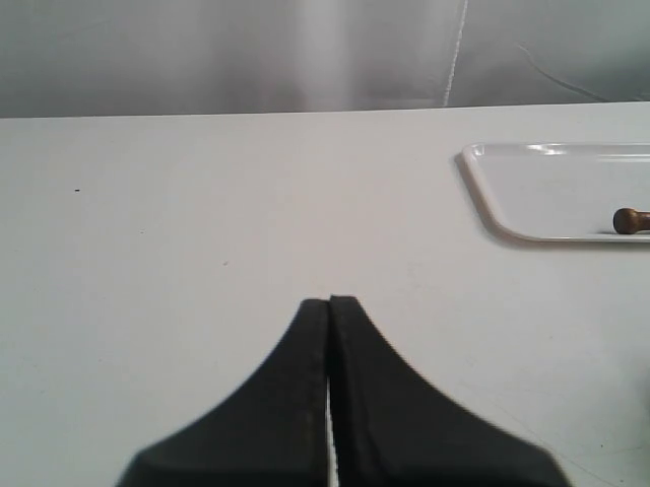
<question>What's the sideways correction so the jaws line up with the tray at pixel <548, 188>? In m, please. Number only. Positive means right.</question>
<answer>+0.218</answer>
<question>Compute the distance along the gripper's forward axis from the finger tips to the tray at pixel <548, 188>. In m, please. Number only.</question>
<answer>0.370</answer>
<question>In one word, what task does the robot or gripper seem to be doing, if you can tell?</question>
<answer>Unclear</answer>
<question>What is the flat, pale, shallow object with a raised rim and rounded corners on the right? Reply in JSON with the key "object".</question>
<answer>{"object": "tray"}</answer>
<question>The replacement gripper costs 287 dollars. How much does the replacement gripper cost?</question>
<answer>The replacement gripper costs 287 dollars.</answer>
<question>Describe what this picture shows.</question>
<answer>A dark gripper points out over a mostly bare white table, with a shallow tray holding a brown, round-ended object at the right and a grey backdrop behind.</answer>
